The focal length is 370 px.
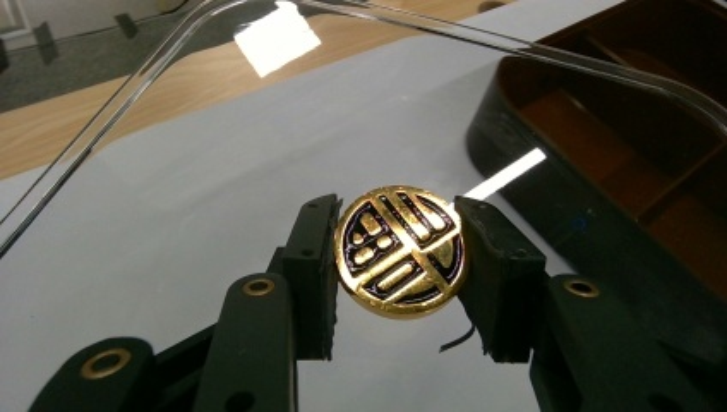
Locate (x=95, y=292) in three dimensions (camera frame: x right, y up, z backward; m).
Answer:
(-0.155, -0.050, -0.212)

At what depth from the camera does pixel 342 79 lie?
315 mm

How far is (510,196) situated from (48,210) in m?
0.302

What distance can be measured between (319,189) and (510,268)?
0.197 meters

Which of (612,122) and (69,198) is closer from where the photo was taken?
(69,198)

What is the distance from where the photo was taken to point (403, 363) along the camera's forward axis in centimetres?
20.8

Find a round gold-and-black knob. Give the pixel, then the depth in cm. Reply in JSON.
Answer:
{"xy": [400, 251], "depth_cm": 9.0}

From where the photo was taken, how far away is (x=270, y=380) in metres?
0.050

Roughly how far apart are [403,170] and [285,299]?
215 millimetres

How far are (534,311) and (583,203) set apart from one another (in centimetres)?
16.4

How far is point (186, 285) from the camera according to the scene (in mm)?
219

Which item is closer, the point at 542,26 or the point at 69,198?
the point at 69,198

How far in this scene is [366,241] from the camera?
0.092 meters

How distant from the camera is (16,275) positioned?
21.4 centimetres

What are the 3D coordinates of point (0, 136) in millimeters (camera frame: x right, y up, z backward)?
(-264, 51, -270)

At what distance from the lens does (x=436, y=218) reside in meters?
0.093

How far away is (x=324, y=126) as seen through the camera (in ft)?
0.946

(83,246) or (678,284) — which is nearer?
(678,284)
